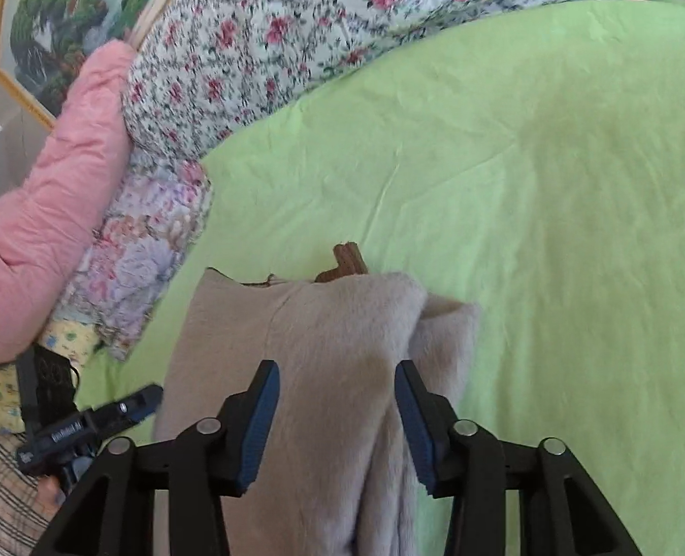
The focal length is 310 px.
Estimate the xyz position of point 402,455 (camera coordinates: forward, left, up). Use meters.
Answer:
(0.119, -0.027, -0.077)

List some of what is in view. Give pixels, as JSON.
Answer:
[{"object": "pink duvet", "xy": [34, 227]}]

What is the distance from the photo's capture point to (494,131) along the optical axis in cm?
26.2

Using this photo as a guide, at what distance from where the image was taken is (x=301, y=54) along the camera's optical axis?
37.0cm

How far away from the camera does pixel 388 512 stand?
4.09 inches

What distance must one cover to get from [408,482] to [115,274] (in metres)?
0.648

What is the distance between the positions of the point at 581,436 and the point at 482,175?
0.219 meters

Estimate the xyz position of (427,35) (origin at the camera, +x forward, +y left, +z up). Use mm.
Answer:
(302, -110, 310)

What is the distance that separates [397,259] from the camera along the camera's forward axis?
24.4 centimetres

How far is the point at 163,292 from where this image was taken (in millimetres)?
569

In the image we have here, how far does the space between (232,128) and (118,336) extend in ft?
1.595

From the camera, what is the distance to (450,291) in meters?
0.207

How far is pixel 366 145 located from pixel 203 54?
0.333 m

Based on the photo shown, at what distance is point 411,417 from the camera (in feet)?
0.298

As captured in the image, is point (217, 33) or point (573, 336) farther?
point (217, 33)

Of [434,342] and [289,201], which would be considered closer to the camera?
[434,342]

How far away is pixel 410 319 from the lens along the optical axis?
0.159 meters

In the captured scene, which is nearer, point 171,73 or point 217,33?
point 217,33
